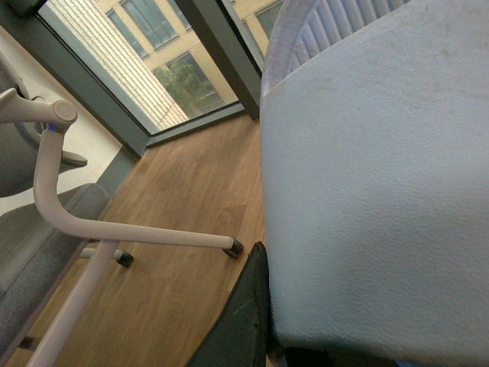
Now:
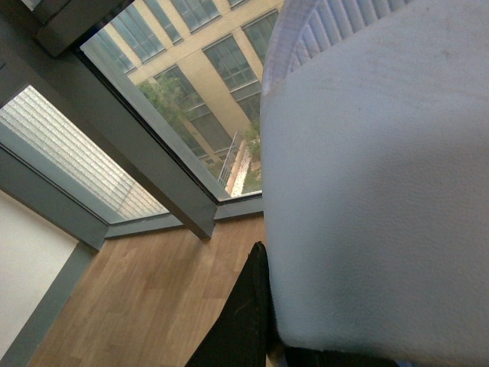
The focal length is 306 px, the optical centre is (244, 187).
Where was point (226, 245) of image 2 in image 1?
hidden
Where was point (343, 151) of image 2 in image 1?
moved
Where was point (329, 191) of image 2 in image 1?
moved
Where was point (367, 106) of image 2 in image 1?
moved
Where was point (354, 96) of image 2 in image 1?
moved
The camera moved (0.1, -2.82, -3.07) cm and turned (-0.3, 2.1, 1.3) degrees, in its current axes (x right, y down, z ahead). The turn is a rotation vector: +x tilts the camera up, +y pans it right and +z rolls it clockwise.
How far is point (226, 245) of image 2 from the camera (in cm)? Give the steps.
In image 1: hidden, so can't triangulate
Estimated depth ≈ 107.8 cm
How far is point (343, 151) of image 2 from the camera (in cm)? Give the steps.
In image 1: it moved, so can't triangulate
Estimated depth ≈ 6.8 cm
